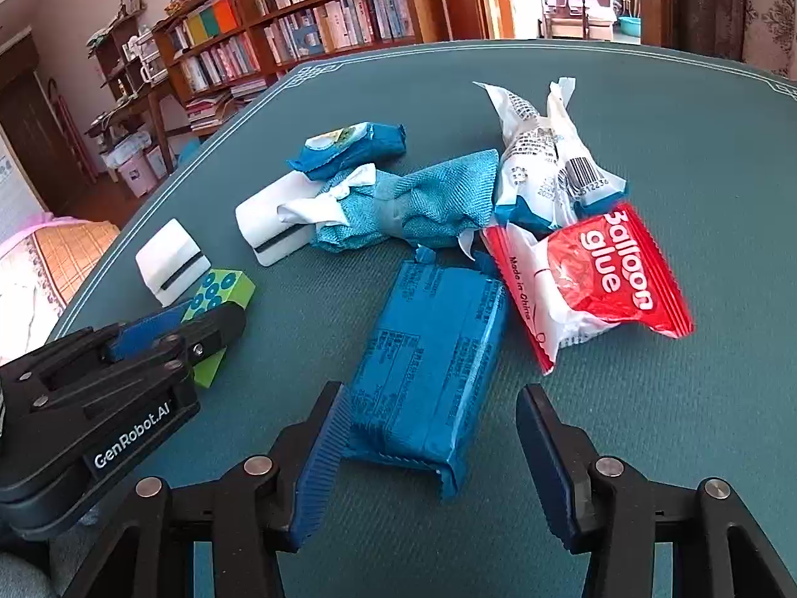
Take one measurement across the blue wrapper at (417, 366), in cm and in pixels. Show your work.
Actual span ~ 4.7 cm
Edge pixels: (366, 346), (485, 393)
Span in pixels = sqrt((485 - 366)**2 + (393 - 346)**2) = 128 px
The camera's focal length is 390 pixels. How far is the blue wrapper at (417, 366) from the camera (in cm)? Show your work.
Depth = focal length * actual span / span in pixels = 390 * 4.7 / 128 = 14.3 cm
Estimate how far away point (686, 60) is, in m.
0.311
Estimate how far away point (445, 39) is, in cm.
124.1
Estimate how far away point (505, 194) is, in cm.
16.0
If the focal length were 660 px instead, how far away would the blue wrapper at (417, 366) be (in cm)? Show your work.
Depth = focal length * actual span / span in pixels = 660 * 4.7 / 128 = 24.2 cm
